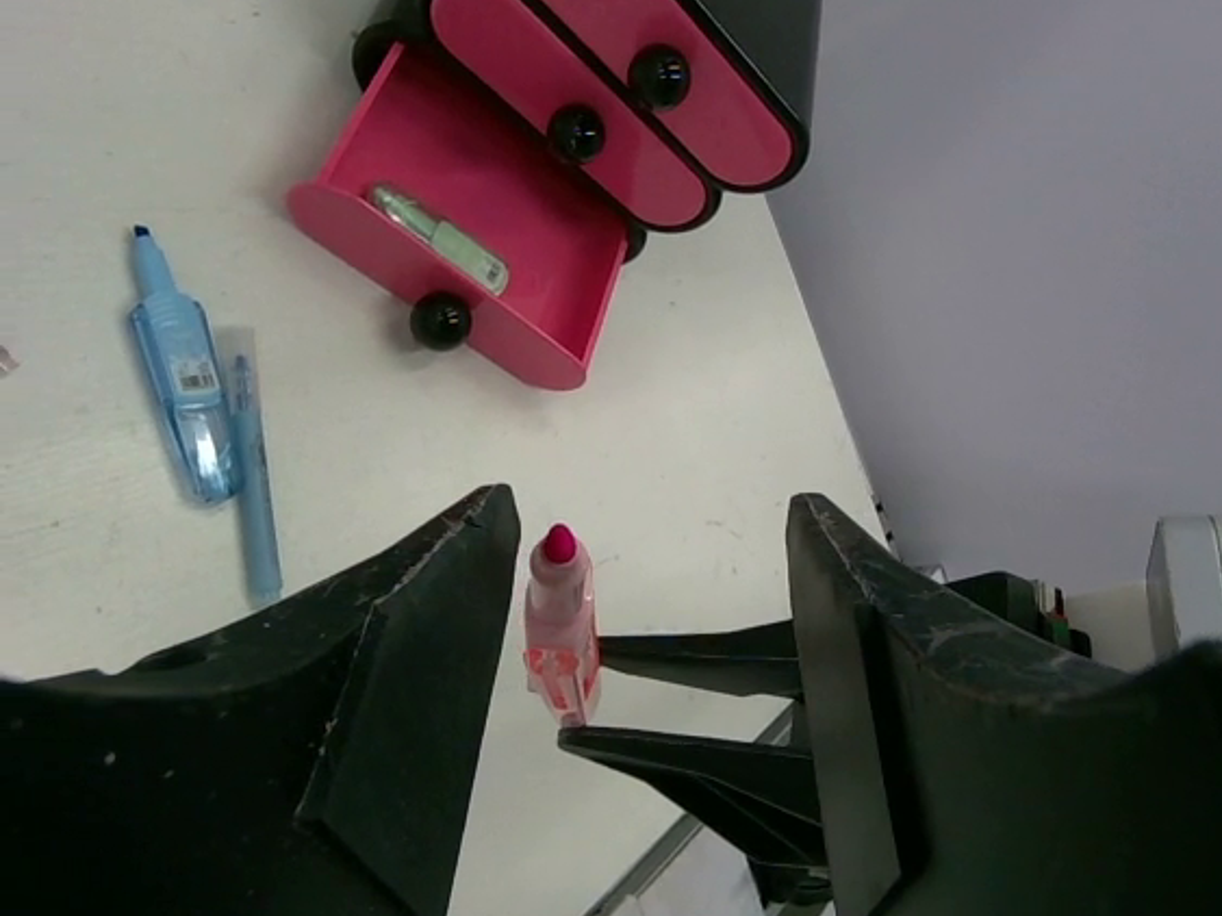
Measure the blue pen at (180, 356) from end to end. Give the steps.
Real size ~ 11.8 cm
Opposite edges: (139, 226), (225, 499)
Size in the image = sqrt((225 - 139)**2 + (499 - 226)**2) = 286 px
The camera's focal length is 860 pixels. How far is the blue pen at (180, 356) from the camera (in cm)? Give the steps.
Distance from the camera = focal length * real size / size in the image = 860 * 11.8 / 286 = 35.5 cm
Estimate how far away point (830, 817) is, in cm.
10.2
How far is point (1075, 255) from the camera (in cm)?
69.6
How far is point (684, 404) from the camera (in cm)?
60.5
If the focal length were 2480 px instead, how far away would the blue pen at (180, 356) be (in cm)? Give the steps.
Distance from the camera = focal length * real size / size in the image = 2480 * 11.8 / 286 = 102.3 cm
